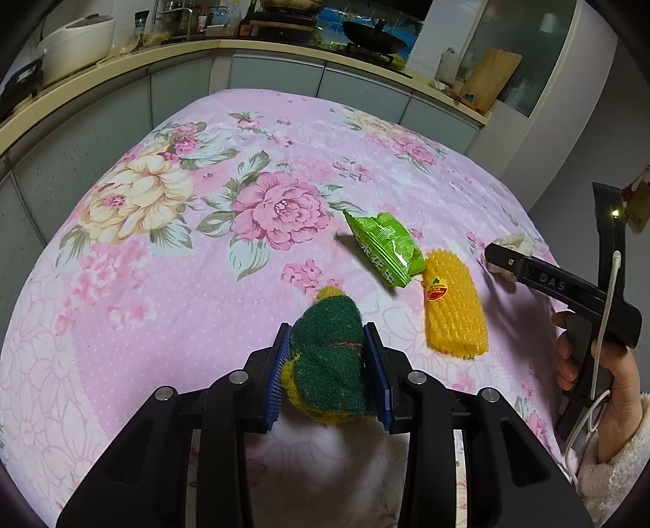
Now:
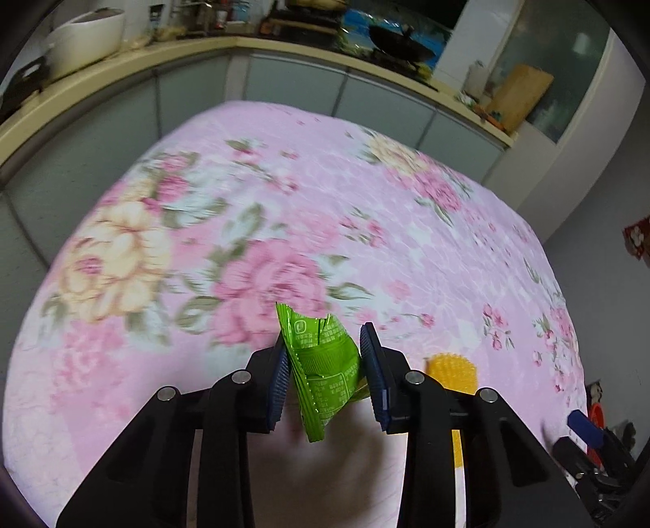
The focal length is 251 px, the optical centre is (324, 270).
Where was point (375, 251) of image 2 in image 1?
[364, 184]
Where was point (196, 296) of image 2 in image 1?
[215, 211]
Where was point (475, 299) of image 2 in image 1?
[458, 226]
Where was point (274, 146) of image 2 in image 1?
[270, 116]
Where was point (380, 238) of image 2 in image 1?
[367, 176]
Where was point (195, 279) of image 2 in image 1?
[214, 200]
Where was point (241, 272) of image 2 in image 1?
[255, 192]
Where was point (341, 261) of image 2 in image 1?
[336, 188]
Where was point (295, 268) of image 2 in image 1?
[299, 190]
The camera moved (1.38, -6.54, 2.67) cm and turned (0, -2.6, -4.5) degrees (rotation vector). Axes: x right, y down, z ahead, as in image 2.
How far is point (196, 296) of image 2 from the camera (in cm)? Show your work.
In image 1: (215, 211)
Lens distortion: too large to triangulate
Estimated depth: about 14.3 cm
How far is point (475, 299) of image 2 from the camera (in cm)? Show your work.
In image 1: (458, 226)
Lens distortion: too large to triangulate
Estimated depth: about 21.4 cm
